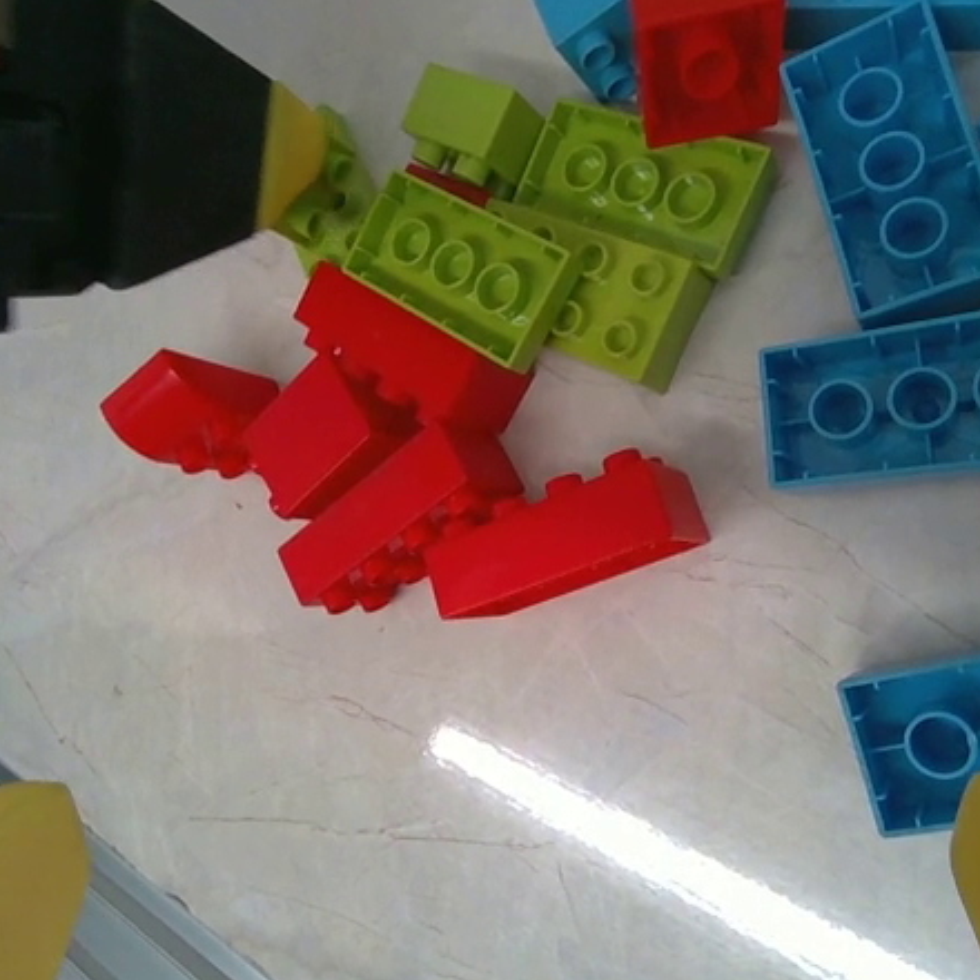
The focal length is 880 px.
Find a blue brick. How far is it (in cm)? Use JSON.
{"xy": [925, 246], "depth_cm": 19.1}
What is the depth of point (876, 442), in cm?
18.8
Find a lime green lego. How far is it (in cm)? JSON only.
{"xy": [693, 199], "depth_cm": 22.0}
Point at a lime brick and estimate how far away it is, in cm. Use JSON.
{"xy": [629, 321], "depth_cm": 21.0}
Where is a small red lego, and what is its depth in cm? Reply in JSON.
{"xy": [707, 23], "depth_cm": 19.1}
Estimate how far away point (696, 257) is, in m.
0.215
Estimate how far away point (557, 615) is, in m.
0.238
